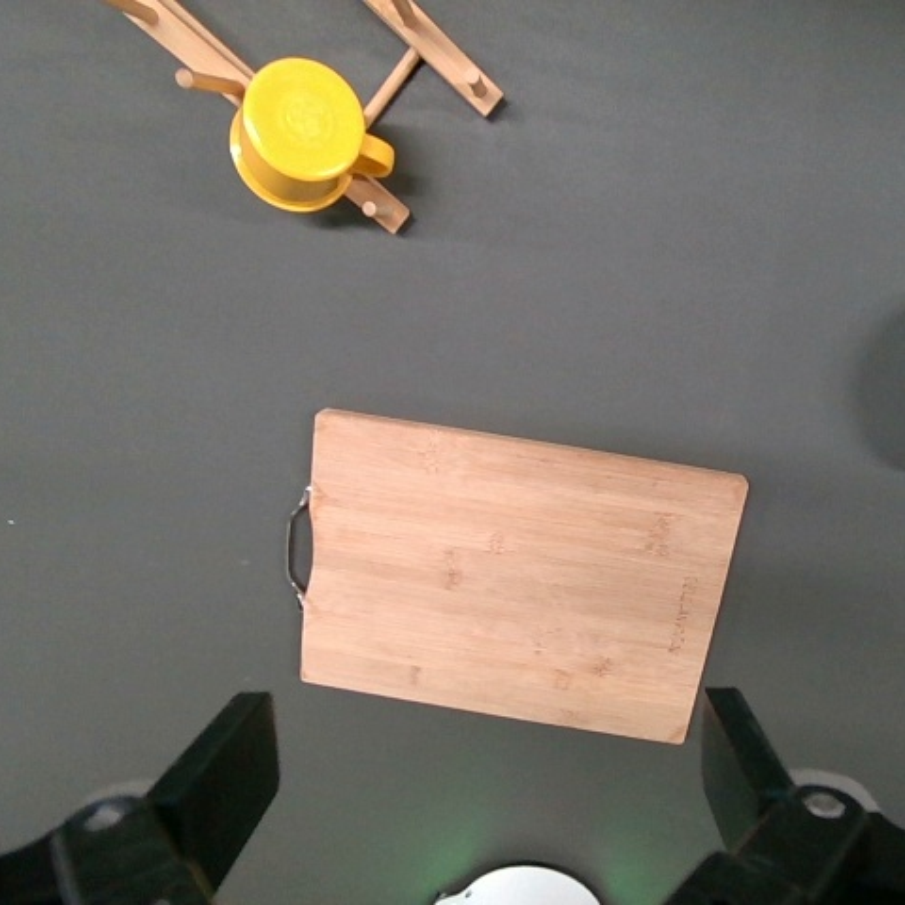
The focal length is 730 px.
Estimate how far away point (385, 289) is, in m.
0.535
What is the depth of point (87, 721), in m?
0.658
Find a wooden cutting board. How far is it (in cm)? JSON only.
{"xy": [500, 575], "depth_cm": 57.9}
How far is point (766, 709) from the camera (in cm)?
61.5
